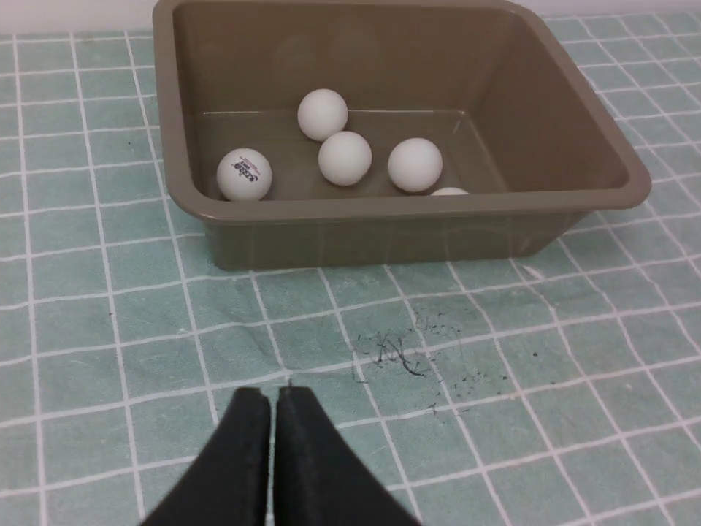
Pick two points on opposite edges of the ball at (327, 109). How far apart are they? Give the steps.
True size ≈ 4.0 cm
Opposite edges: (300, 126), (344, 100)
Apparent size = √((344 − 300)² + (126 − 100)²) = 51 px
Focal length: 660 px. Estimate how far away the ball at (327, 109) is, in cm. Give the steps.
Distance from the camera = focal length × true size ÷ apparent size = 660 × 4.0 ÷ 51 = 51.8 cm
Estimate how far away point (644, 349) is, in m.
0.446
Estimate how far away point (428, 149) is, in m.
0.485
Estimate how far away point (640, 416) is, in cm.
41.2
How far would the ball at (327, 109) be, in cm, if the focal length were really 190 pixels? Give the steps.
Distance from the camera = focal length × true size ÷ apparent size = 190 × 4.0 ÷ 51 = 14.9 cm
